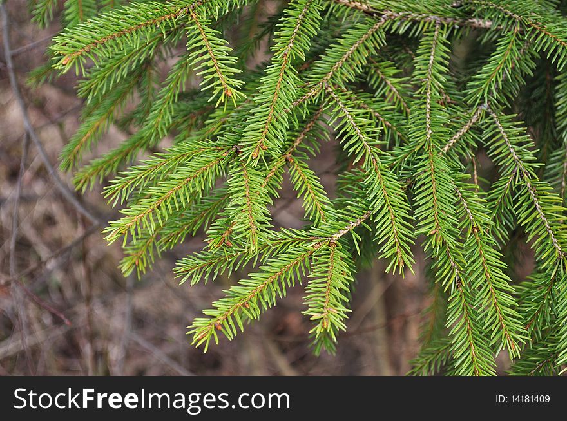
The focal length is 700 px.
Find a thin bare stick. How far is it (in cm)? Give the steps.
Pixel: (17, 206)
Edges: (9, 275), (25, 133)
Apparent size = sqrt((25 - 9)^2 + (275 - 133)^2) = 143 px
True size ≈ 18.0 cm
Distance = focal length * true size / apparent size = 700 * 18.0 / 143 = 88.1 cm
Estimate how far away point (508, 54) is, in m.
0.620
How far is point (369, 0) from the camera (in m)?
0.639
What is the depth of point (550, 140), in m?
0.678
